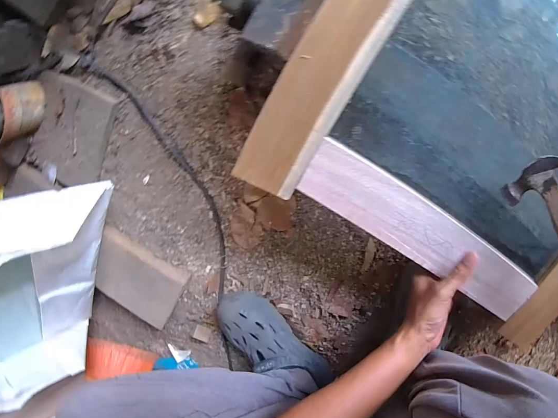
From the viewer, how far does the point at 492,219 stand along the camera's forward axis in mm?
328

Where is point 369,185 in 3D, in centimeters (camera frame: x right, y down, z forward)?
(10.0, -2.8, 34.8)

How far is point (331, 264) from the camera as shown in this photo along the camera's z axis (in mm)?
504

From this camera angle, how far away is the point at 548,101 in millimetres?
321

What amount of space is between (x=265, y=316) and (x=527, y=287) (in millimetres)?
424

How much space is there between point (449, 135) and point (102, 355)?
34.65 inches

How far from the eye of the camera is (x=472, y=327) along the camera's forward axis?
455mm

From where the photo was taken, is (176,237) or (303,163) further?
(176,237)

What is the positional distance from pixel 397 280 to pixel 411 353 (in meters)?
0.162

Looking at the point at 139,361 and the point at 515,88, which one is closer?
the point at 515,88

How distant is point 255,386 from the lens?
43.5 centimetres

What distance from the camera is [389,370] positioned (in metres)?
0.313

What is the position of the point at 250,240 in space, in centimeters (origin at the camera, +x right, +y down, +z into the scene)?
(-4.8, 5.4, 54.2)

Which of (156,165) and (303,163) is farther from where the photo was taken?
(156,165)

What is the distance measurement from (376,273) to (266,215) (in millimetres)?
199

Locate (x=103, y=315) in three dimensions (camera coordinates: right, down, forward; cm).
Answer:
(-45.4, 25.5, 69.4)

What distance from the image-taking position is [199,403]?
32.3 centimetres

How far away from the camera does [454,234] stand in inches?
13.24

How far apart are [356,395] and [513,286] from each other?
0.250 metres

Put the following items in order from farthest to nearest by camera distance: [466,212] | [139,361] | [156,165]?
1. [139,361]
2. [156,165]
3. [466,212]

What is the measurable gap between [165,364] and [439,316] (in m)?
0.602

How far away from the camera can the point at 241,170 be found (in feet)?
1.259

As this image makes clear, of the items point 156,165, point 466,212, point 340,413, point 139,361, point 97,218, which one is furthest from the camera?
point 139,361
